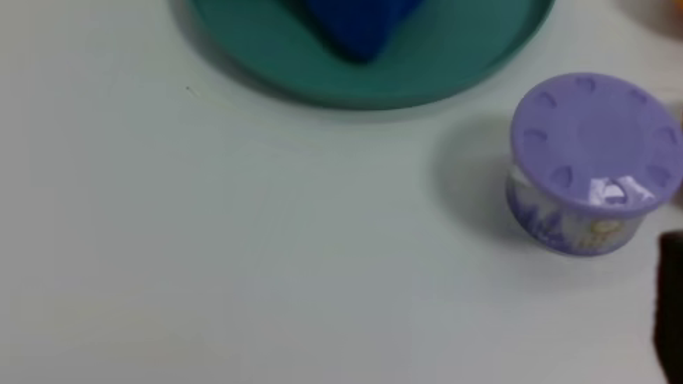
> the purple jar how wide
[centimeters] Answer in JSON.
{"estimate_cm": 8.6}
